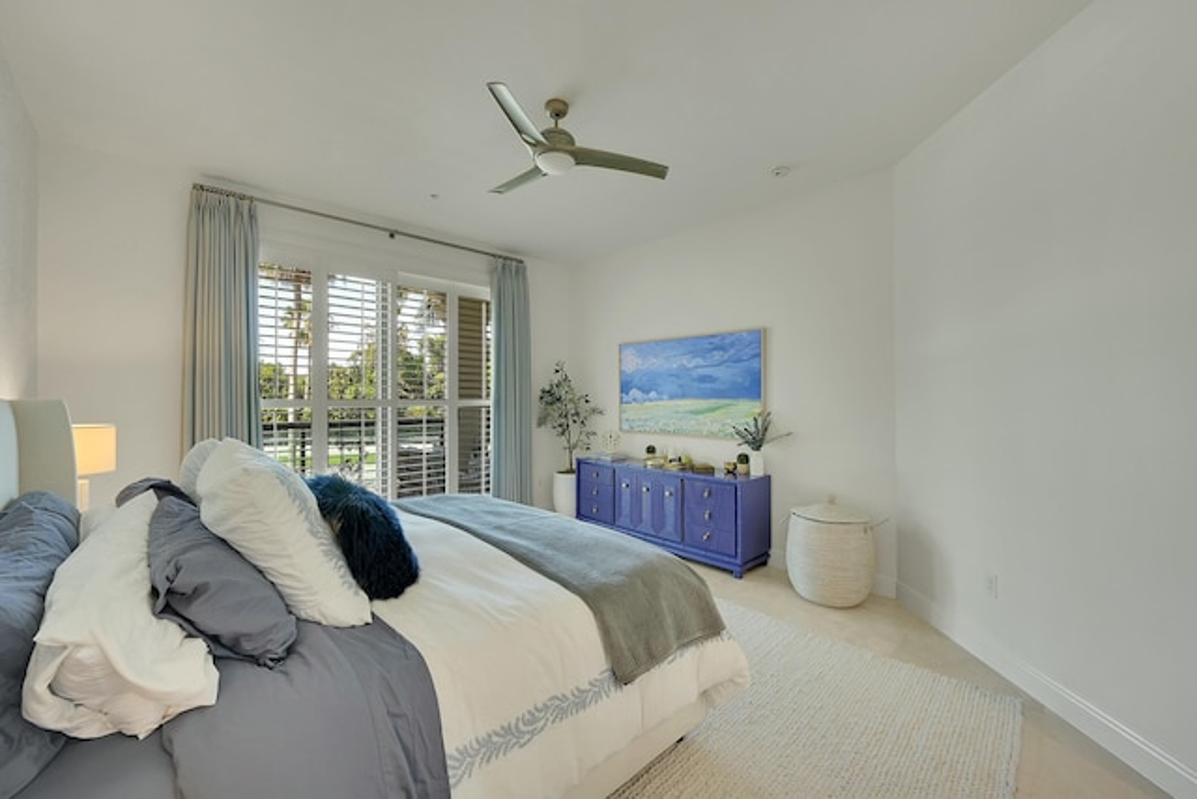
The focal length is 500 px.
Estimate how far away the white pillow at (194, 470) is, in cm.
175.6
